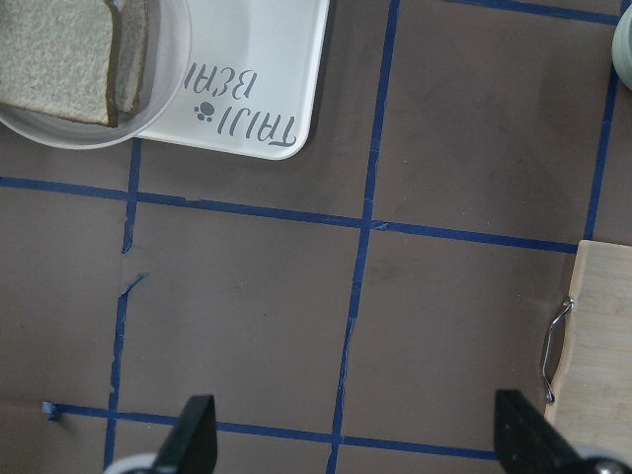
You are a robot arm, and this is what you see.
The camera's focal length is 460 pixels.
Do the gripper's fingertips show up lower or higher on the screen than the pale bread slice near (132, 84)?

The gripper's fingertips are lower in the picture.

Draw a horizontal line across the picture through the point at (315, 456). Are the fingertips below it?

No.

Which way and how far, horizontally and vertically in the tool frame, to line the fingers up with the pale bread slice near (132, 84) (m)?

You'd move 0.188 m to the left and 0.171 m up.

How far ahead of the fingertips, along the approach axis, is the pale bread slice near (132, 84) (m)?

I'd say 0.295 m.

